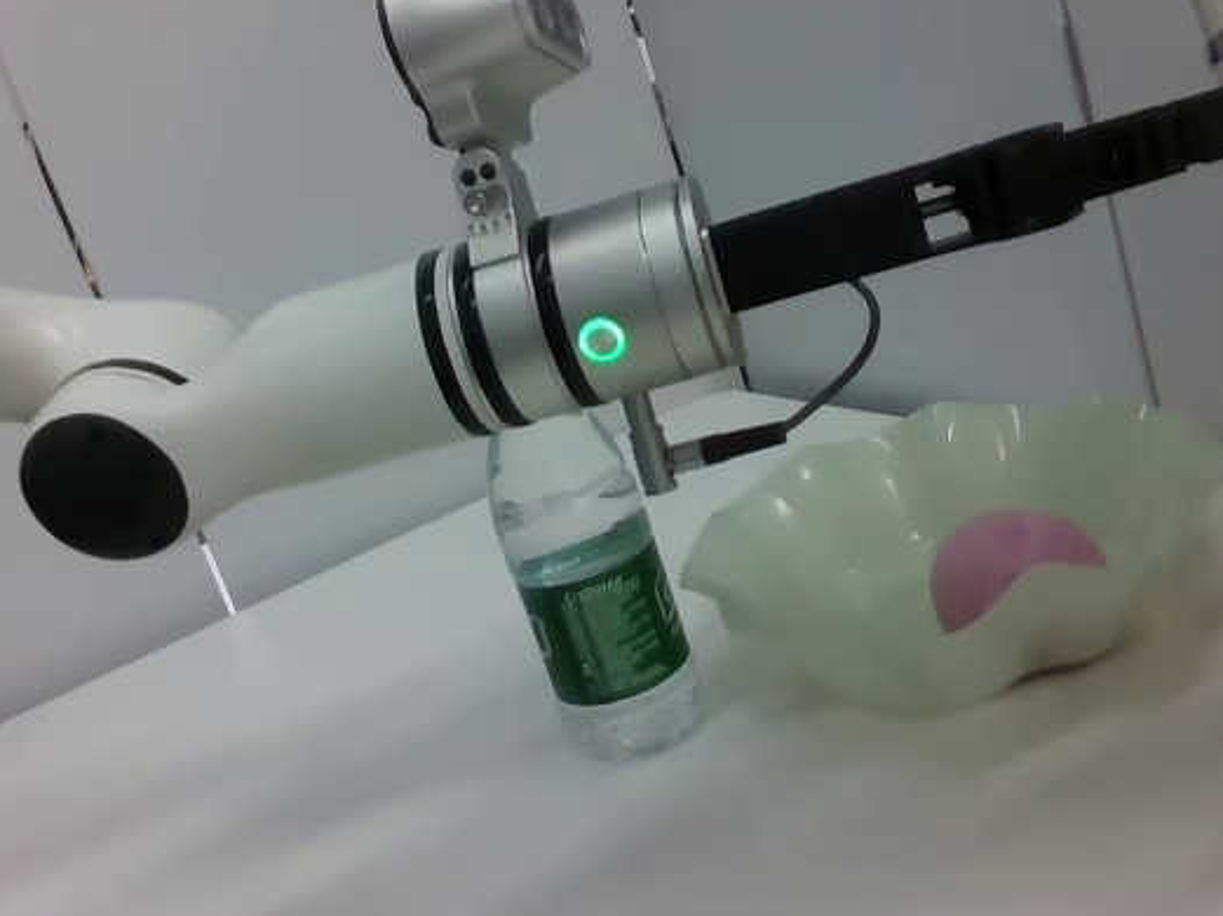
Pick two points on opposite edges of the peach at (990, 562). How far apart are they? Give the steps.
Actual size ≈ 6.0 cm
Edge pixels: (931, 589), (1079, 524)
Size in the image = sqrt((1079 - 931)^2 + (589 - 524)^2) = 162 px
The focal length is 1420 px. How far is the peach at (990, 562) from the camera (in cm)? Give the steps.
Distance = focal length * actual size / size in the image = 1420 * 6.0 / 162 = 52.6 cm
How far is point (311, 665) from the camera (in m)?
0.785
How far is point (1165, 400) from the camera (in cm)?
68.0
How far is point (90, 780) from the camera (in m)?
0.732
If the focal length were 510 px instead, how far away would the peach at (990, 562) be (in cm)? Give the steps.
Distance = focal length * actual size / size in the image = 510 * 6.0 / 162 = 18.9 cm
